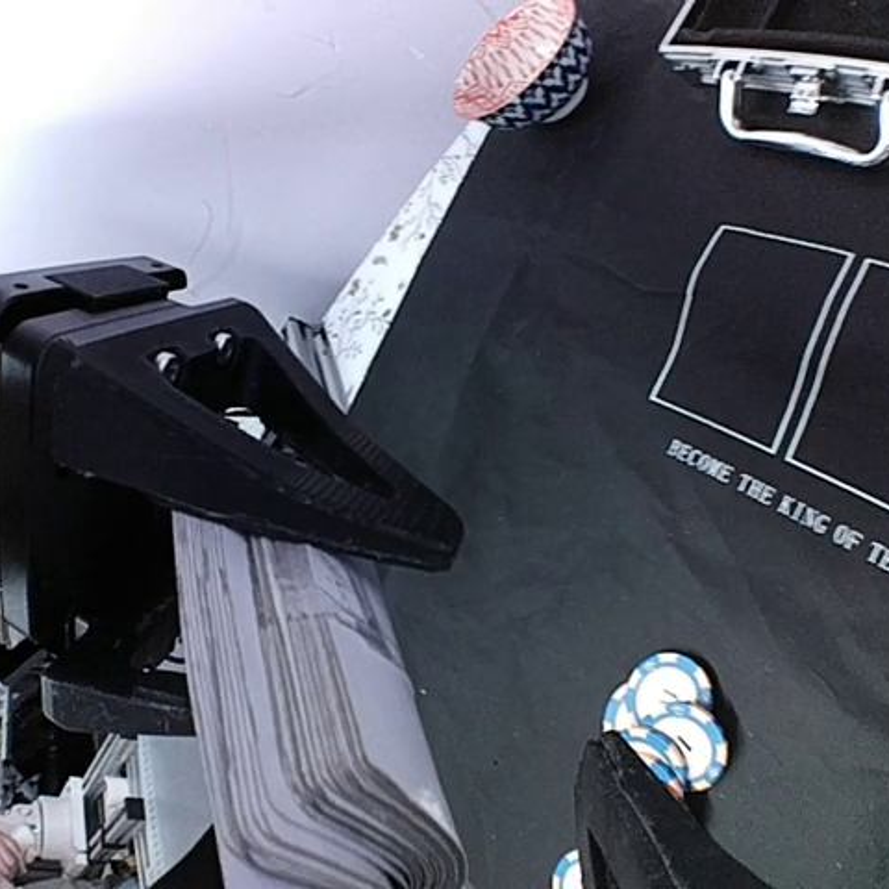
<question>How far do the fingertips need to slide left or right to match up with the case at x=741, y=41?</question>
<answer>I'd say 0.153 m right.</answer>
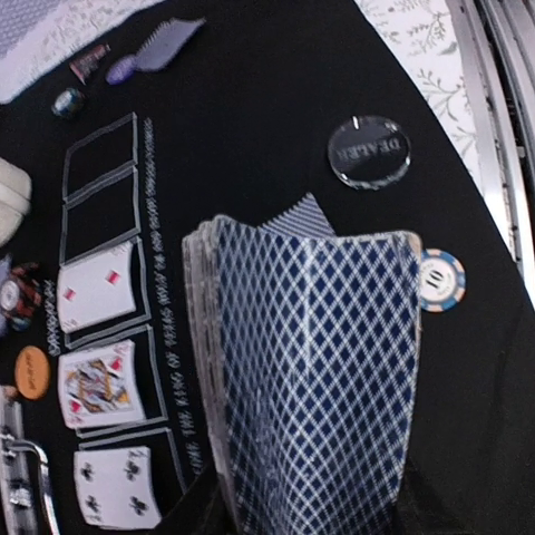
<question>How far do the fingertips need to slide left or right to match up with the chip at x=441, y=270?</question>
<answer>I'd say 0.081 m right.</answer>
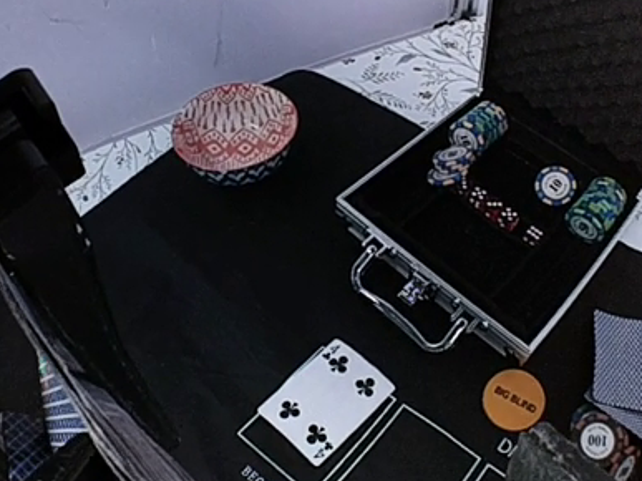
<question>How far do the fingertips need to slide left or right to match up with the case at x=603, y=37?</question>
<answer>I'd say 0.245 m right.</answer>
